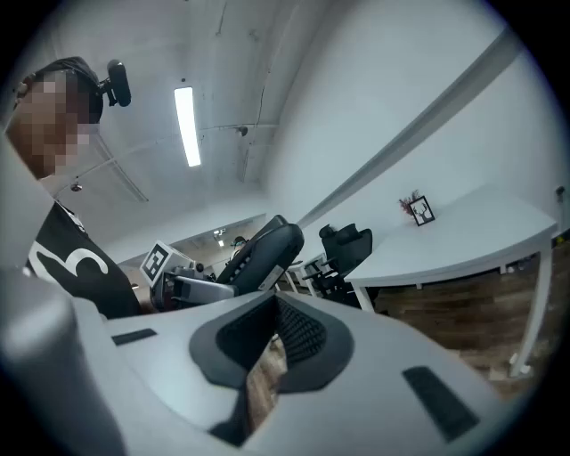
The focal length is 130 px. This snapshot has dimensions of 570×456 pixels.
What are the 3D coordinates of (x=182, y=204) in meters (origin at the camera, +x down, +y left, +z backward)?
(-0.469, 2.071, -2.355)

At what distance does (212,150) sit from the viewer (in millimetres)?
1971

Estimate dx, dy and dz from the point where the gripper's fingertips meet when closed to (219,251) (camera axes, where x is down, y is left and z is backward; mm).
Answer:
(803, 2265, -4366)

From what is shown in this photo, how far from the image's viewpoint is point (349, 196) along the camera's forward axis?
4.930 feet

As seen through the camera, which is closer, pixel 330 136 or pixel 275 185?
pixel 330 136

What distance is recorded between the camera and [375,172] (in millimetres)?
1145

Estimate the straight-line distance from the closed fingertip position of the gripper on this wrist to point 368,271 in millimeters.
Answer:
748

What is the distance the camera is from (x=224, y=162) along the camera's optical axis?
2386mm

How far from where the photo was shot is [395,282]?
455mm

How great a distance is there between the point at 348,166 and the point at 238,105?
159.2cm

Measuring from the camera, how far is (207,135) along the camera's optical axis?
161.4cm

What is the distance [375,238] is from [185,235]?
302.3cm

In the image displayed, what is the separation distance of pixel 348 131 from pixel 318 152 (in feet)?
1.537

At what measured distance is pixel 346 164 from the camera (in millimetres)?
1265

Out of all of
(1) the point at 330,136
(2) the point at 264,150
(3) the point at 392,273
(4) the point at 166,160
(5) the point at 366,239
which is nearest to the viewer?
(3) the point at 392,273

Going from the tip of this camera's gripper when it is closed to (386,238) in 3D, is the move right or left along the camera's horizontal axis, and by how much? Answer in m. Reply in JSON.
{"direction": "right", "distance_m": 0.897}

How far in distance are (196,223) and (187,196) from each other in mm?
647

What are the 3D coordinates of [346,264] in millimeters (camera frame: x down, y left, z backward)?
(379, -650, -1296)

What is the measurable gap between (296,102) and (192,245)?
4.888 m

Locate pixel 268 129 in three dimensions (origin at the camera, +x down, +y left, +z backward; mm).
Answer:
(-1594, 250, -1913)

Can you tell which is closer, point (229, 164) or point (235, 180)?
point (229, 164)

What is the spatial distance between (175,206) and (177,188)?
15.95 inches

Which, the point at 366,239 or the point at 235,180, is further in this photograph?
the point at 235,180

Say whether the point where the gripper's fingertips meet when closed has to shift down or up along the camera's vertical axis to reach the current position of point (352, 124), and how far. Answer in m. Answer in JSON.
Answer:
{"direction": "up", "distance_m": 1.044}

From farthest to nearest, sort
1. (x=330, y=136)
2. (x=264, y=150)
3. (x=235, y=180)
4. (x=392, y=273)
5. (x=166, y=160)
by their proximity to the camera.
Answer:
(x=235, y=180)
(x=264, y=150)
(x=166, y=160)
(x=330, y=136)
(x=392, y=273)

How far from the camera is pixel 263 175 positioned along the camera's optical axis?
9.548ft

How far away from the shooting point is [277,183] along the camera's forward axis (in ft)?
8.306
